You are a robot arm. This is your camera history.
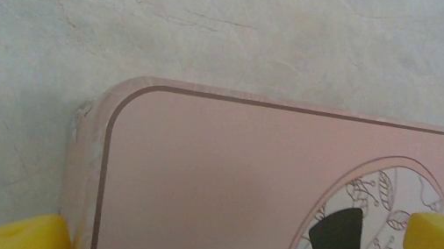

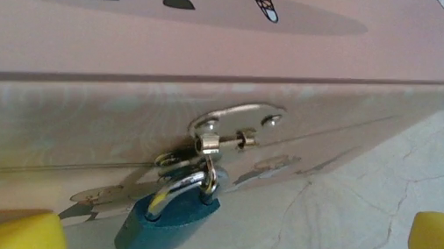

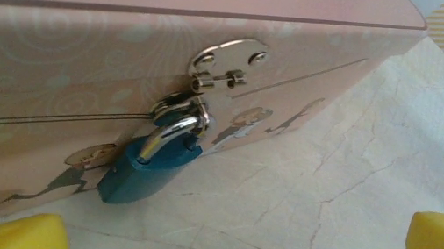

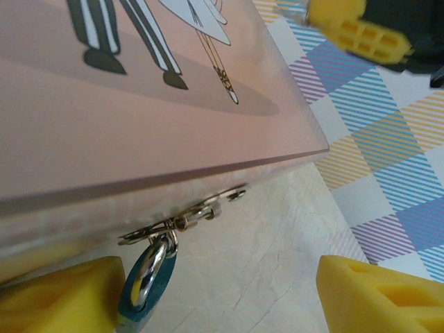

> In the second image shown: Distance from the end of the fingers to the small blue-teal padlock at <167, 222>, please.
20mm
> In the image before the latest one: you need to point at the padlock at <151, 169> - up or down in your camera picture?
Up
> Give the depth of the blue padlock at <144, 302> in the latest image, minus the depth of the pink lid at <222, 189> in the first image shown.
-31mm
